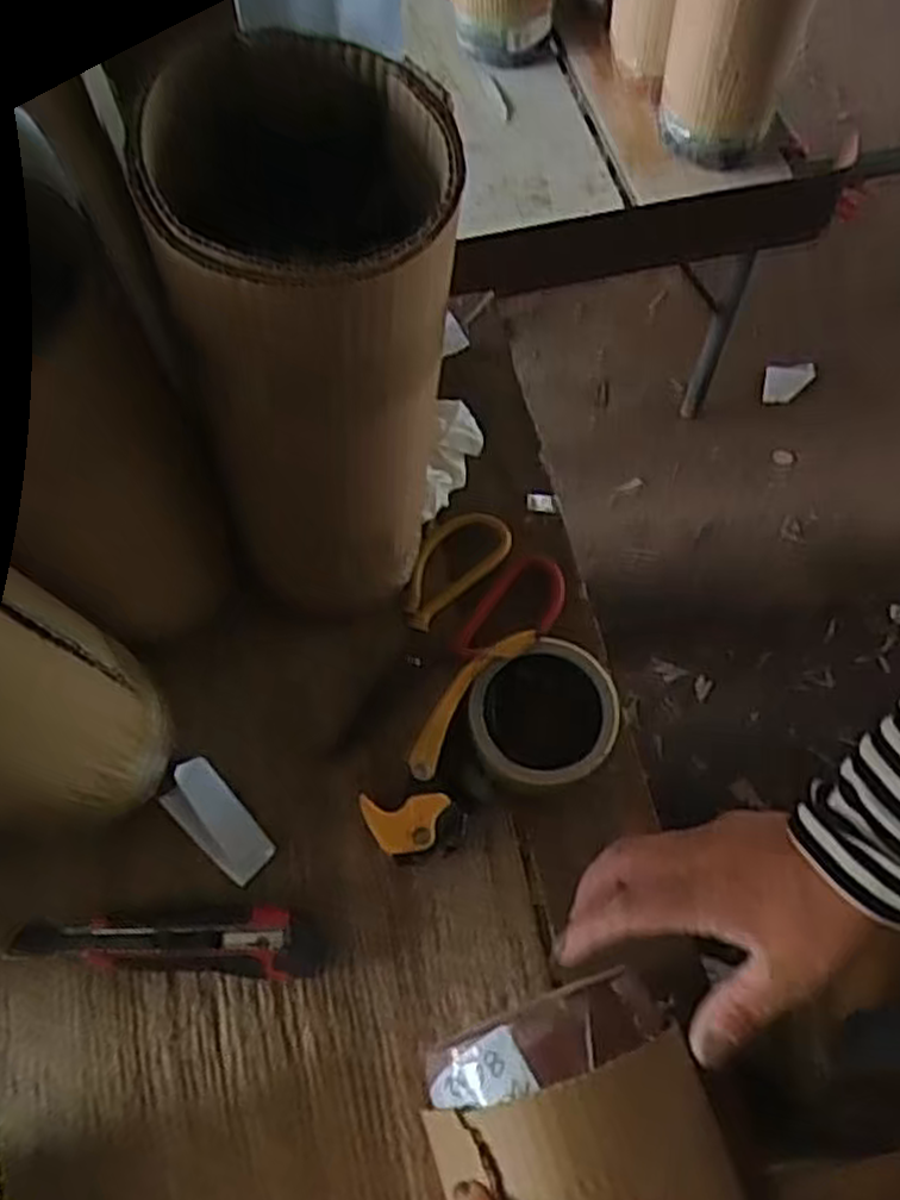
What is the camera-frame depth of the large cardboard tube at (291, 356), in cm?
48.3
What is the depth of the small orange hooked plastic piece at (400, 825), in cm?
51.7
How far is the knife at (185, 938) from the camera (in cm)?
54.3
